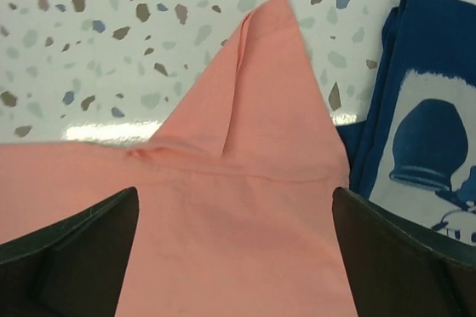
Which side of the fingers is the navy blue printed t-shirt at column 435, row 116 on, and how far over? For the navy blue printed t-shirt at column 435, row 116: 17.1 cm right.
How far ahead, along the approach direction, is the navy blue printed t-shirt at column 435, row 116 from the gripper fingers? Roughly 12.7 cm.
